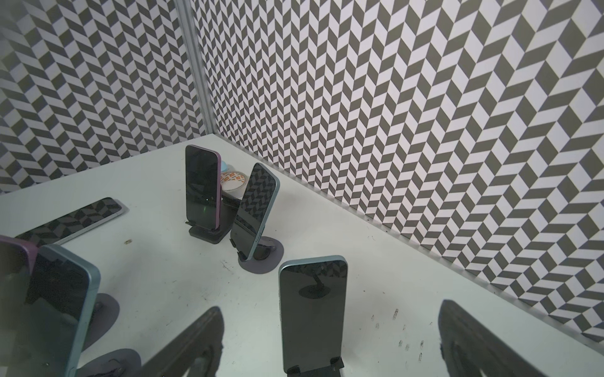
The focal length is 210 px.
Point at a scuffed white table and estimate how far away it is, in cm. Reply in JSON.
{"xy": [164, 277], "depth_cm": 36.5}
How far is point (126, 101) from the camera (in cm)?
59.7
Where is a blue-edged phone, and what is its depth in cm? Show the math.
Position in the image: (313, 313)
Edges: (280, 316), (343, 316)
Span in the image = 343 - 280 = 63 px
Actual span ≈ 7.1 cm
Distance from the camera = focal length * actual span / span in the image = 210 * 7.1 / 63 = 23.7 cm
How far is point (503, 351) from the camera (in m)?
0.061
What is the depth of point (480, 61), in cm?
29.6
